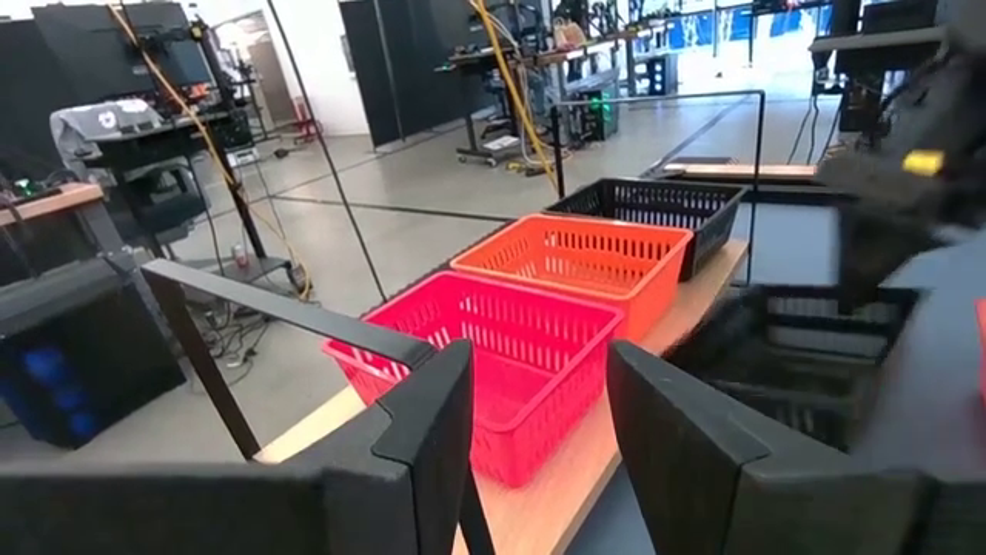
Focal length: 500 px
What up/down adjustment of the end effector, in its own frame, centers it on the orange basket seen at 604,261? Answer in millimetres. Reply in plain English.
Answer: You'd move 76 millimetres down.
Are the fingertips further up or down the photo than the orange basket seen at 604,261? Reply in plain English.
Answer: In the photo, the fingertips appear further down.
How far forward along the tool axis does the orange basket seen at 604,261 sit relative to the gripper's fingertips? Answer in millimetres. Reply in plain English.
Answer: Looks like 320 millimetres.
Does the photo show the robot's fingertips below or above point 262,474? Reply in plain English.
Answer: In the photo, the robot's fingertips are above point 262,474.
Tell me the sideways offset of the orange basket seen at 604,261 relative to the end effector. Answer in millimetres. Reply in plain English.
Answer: It comes to 83 millimetres to the right.
